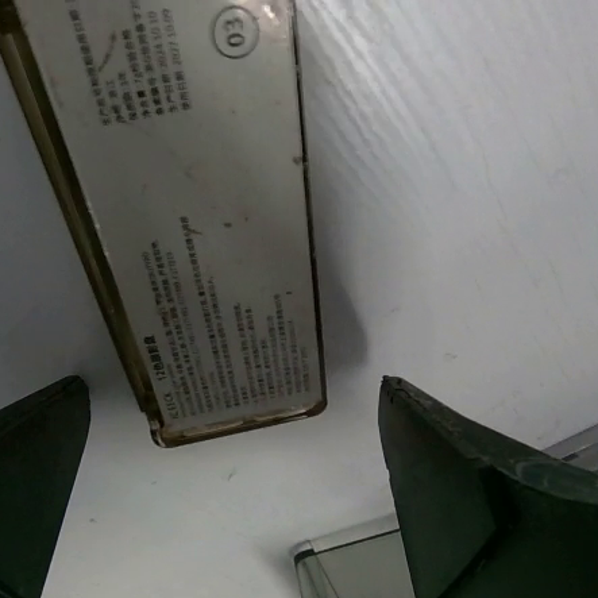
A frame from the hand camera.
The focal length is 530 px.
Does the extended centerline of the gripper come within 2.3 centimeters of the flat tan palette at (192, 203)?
No.
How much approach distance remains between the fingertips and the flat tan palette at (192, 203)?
The flat tan palette at (192, 203) is 0.9 centimeters ahead.
